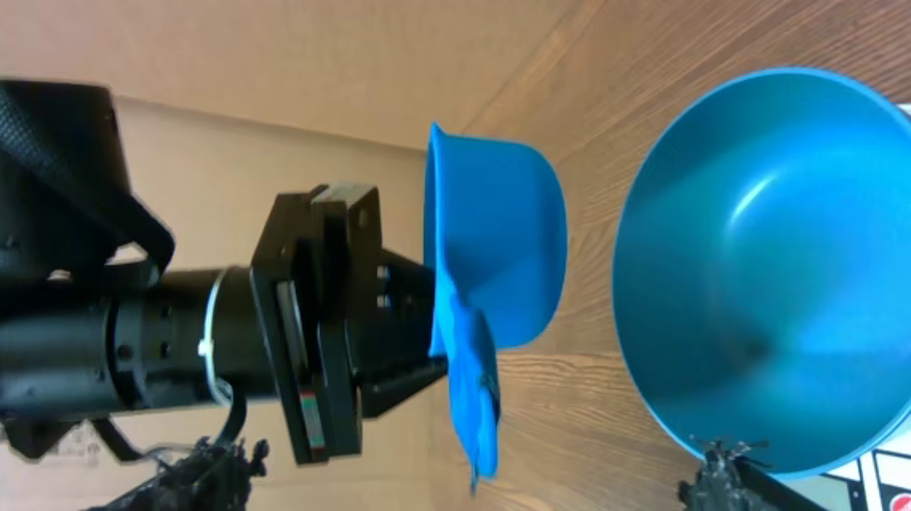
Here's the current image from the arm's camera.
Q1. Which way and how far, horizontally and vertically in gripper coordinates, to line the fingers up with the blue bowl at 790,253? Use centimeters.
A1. 16.1 centimeters right, then 2.4 centimeters down

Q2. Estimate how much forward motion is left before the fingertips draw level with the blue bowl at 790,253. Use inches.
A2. 7.0 inches

